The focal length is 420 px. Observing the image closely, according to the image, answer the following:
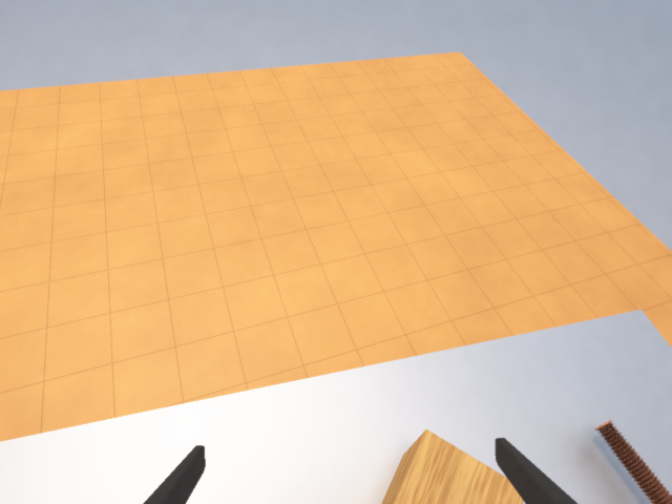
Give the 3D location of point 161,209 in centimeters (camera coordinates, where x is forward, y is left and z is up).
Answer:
(34.5, 14.5, 3.5)

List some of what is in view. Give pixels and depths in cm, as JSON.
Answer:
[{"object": "bolt", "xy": [634, 465], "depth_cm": 23.6}]

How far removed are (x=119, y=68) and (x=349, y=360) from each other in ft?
7.41

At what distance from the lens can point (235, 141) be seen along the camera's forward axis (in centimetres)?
41.1

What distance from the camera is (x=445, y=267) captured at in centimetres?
33.7

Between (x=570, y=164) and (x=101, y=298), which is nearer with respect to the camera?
(x=101, y=298)

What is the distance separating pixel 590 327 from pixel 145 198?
1.208 feet

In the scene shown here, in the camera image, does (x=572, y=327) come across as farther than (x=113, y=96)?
No

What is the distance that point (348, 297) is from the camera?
0.31 m

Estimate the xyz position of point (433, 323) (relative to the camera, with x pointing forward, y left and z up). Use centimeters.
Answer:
(30.2, -7.0, -5.2)

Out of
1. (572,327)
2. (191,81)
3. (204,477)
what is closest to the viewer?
(204,477)

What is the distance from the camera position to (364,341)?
28.8cm

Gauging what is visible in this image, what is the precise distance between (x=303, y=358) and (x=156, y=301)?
111 millimetres

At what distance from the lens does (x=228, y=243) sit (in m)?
0.33

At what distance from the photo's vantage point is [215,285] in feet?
1.00

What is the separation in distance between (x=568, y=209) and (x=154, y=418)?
0.39 meters

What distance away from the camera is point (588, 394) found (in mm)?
280

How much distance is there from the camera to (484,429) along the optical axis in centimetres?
25.8
